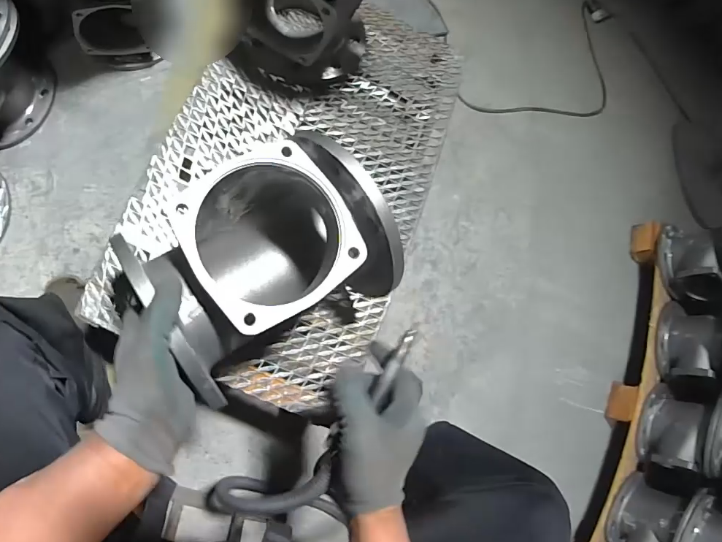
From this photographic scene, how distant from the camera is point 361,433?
0.370m

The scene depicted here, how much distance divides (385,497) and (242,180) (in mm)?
334

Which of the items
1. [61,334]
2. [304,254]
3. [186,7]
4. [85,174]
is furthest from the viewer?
[186,7]

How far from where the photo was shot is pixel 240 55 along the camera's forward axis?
0.617 meters

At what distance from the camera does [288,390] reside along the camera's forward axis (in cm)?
59.4

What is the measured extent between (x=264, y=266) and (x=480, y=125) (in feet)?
2.385

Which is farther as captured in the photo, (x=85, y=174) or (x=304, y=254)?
(x=85, y=174)

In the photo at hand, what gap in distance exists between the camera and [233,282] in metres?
0.521

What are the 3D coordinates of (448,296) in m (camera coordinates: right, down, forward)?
(0.188, 0.052, 0.941)

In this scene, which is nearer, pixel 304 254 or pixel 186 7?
pixel 304 254

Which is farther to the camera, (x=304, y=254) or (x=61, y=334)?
(x=304, y=254)

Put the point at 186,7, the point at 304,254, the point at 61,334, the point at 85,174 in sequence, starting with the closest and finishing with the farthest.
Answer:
the point at 61,334 < the point at 304,254 < the point at 85,174 < the point at 186,7

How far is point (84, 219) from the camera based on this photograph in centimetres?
68.5

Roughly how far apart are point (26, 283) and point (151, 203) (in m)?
0.343

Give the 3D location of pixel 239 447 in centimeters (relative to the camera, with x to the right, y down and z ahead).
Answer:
(-20.2, 31.5, 73.0)

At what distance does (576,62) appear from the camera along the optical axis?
126.9 cm

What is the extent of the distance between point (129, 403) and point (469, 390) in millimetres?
784

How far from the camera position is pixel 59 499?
0.781 feet

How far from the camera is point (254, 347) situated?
0.577 metres

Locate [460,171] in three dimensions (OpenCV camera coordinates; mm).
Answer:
(232, -220, 983)

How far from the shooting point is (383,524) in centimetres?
35.4

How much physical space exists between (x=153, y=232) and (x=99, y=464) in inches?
13.68

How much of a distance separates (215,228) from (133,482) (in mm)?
292
